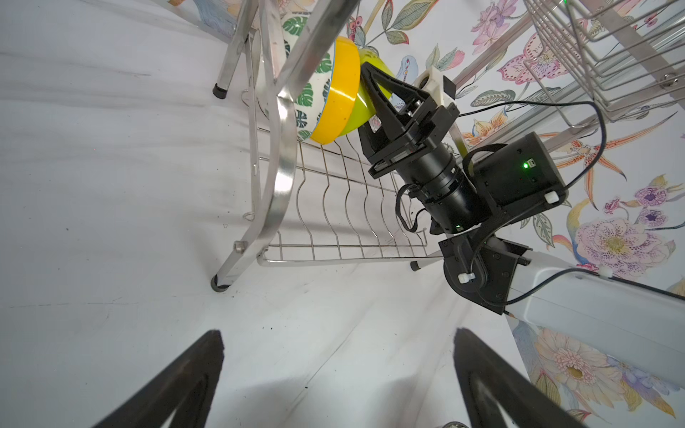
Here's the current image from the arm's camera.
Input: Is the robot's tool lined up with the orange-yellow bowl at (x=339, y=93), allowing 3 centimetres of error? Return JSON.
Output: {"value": false}
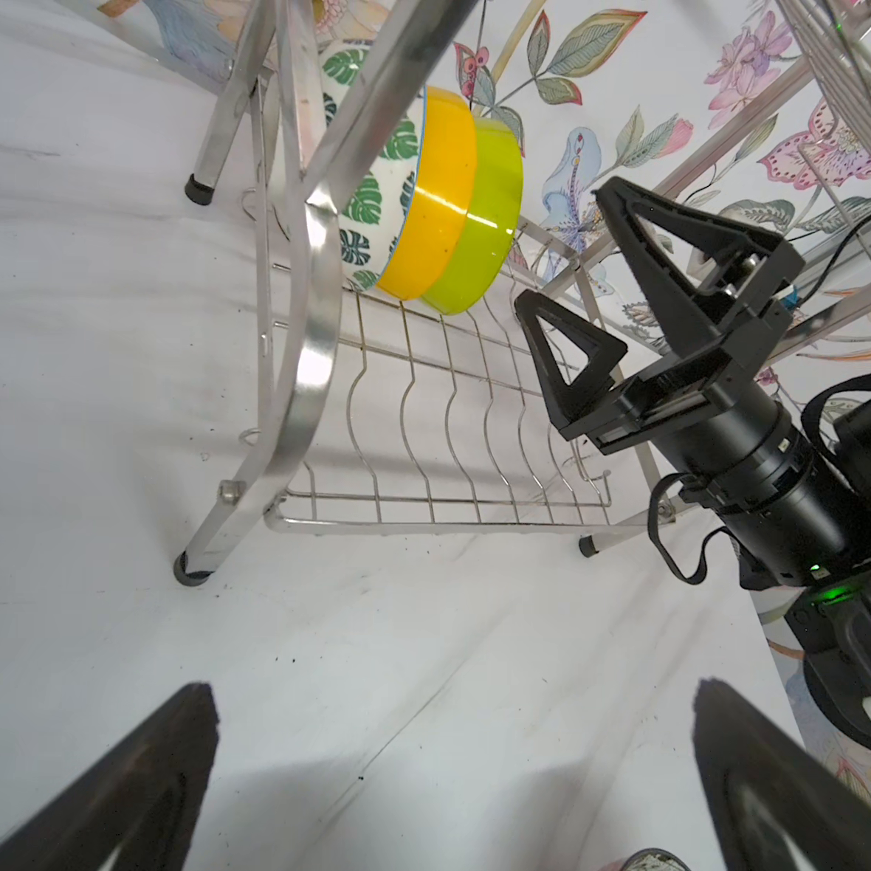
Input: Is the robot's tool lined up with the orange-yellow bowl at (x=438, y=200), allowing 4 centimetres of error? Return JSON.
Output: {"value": false}
